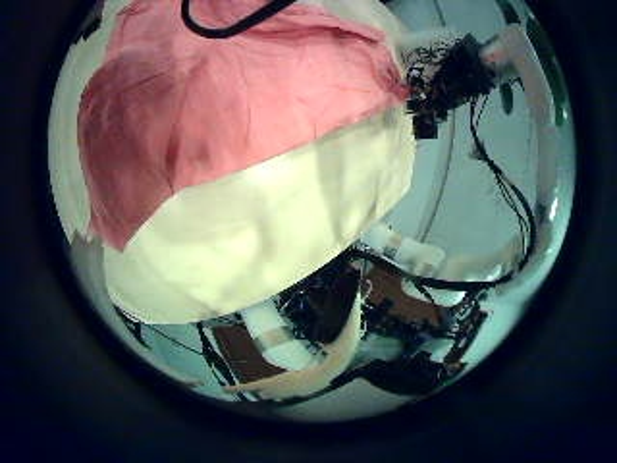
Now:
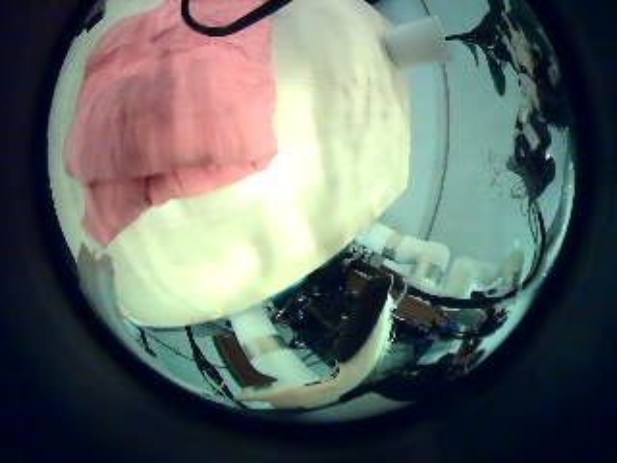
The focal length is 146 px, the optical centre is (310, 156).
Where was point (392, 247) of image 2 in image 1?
[392, 248]
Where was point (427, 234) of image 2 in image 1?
[423, 237]
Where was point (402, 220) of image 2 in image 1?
[400, 220]
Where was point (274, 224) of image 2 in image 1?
[287, 226]
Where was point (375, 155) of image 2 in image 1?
[381, 159]
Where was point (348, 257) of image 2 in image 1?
[348, 254]
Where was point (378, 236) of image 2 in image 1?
[380, 237]
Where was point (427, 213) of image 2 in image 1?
[425, 214]
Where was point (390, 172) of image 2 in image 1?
[394, 176]
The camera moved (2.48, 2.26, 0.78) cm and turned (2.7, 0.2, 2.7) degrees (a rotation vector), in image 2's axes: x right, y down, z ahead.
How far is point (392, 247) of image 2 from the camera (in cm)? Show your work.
Match in image 1: (392, 248)
Lens distortion: too large to triangulate
Depth ≈ 35.7 cm
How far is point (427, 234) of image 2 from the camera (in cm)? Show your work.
Match in image 1: (423, 237)
Lens distortion: too large to triangulate
Depth ≈ 95.9 cm
